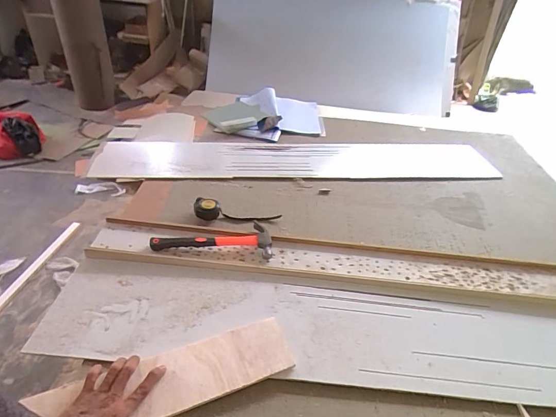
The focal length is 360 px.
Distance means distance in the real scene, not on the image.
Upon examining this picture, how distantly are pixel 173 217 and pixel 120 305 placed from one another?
0.265m

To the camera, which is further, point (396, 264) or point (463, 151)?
point (463, 151)

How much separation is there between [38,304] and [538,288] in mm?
1762

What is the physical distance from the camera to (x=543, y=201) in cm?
103.9

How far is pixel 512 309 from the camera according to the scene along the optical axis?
723 mm

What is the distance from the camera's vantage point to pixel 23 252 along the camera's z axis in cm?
177.6

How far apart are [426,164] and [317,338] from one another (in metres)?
0.722

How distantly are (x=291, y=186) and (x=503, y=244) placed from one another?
0.555 m

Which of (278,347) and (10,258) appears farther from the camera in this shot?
(10,258)

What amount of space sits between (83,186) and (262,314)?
6.295 feet

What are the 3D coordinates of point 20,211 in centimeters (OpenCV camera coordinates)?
(-142.0, 1.8, 198.3)

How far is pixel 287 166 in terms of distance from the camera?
111.2cm

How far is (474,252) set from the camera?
0.854 m

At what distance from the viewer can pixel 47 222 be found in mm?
1926

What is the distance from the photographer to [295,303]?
709mm

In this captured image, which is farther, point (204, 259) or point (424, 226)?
point (424, 226)

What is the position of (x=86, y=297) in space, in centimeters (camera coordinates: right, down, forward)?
(-36.9, 17.1, 69.3)

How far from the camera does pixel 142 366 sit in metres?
0.584

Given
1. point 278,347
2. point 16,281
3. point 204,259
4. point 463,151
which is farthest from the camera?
point 16,281

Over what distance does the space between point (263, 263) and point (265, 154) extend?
1.553 ft

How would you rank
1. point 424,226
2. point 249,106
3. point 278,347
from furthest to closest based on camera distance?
point 249,106
point 424,226
point 278,347

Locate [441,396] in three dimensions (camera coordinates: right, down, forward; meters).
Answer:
(0.269, 0.309, 0.593)

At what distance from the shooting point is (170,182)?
1004mm
